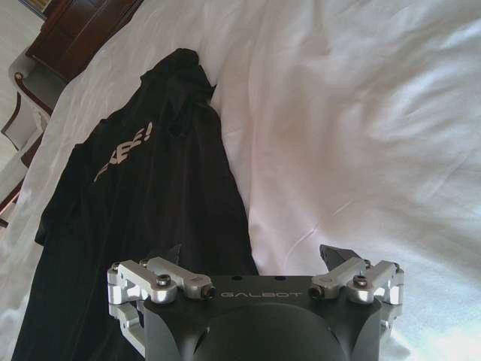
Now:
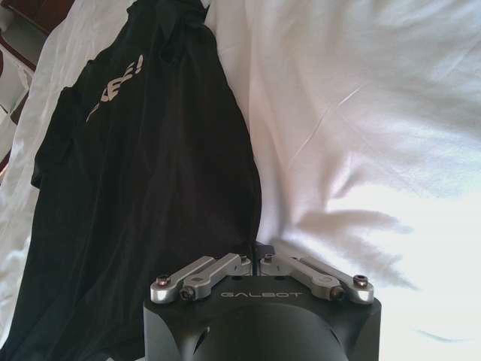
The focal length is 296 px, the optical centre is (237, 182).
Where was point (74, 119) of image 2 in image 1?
[82, 177]
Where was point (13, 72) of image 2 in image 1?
[29, 113]
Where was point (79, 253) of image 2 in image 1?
[75, 325]
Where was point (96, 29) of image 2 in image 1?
[110, 89]
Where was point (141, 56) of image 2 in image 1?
[151, 123]
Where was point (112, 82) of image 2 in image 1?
[121, 145]
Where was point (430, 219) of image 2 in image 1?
[419, 347]
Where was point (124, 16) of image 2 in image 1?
[137, 82]
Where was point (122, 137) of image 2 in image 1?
[127, 204]
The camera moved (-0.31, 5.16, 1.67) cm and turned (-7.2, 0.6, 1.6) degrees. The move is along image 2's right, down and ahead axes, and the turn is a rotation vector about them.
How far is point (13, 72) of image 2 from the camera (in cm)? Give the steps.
In image 1: (29, 113)
Lens distortion: small
With the camera's turn undone = (29, 113) rotated by (7.2, -0.6, -1.6) degrees = (14, 78)
Disparity in y = 78 - 72 = 6 px, too small to triangulate
Estimated depth ~ 308.1 cm
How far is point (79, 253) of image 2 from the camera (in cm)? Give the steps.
In image 1: (75, 325)
Lens distortion: small
With the camera's turn undone = (75, 325) rotated by (7.2, -0.6, -1.6) degrees = (83, 286)
Disparity in y = 286 - 253 = 33 px
Pixels from centre = 286 - 182 = 104 px
Depth = (focal length * move down - pixels from centre * move ahead) / disparity = (296 * 5.16 - 104 * 1.67) / 33 = (1527.36 - 173.68) / 33 = 1353.68 / 33 = 41.0 cm
